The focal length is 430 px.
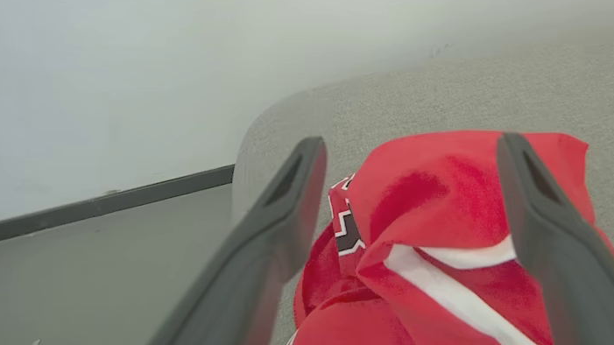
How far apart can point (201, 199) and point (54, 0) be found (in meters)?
0.35

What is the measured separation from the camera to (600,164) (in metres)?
0.30

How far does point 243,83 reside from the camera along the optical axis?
2.322ft

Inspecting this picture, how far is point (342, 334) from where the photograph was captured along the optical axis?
19.4cm

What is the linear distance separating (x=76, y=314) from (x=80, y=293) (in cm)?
3.0

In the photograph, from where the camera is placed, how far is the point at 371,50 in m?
0.66

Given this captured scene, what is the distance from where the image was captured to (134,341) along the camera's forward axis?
0.64 m

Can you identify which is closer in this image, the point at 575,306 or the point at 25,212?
the point at 575,306

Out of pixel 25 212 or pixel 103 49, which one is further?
pixel 25 212

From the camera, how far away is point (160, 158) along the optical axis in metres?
0.84

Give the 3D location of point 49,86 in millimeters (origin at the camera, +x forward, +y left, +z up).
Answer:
(695, 372, 128)

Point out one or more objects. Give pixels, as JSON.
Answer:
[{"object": "clothing", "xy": [442, 275]}]

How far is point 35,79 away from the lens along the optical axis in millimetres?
683

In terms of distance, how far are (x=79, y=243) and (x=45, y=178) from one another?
186mm

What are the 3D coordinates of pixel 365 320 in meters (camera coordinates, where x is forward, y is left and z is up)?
(0.187, -0.025, -0.062)

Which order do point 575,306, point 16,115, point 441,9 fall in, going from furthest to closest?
point 16,115
point 441,9
point 575,306

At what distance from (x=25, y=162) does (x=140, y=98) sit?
265 mm

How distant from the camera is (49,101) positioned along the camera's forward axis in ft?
2.37
